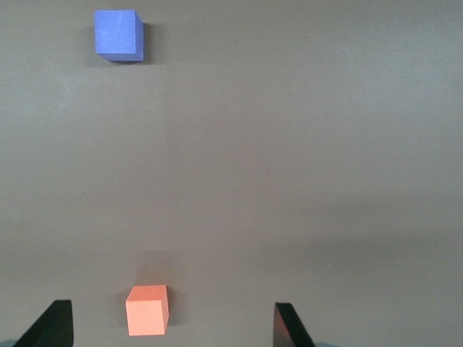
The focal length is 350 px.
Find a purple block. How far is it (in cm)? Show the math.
Pixel: (117, 36)
Endpoints: (94, 36), (143, 36)
Apparent size = 143 − 94 = 49 px
Actual size ≈ 7.3 cm
Distance from the camera = focal length × actual size ÷ apparent size = 350 × 7.3 ÷ 49 = 52.1 cm
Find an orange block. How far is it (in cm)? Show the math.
Pixel: (148, 310)
Endpoints: (147, 286), (147, 335)
Apparent size = 335 − 286 = 49 px
Actual size ≈ 8.2 cm
Distance from the camera = focal length × actual size ÷ apparent size = 350 × 8.2 ÷ 49 = 58.6 cm
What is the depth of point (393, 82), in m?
0.558
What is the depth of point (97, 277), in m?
0.626
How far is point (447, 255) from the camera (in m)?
0.601
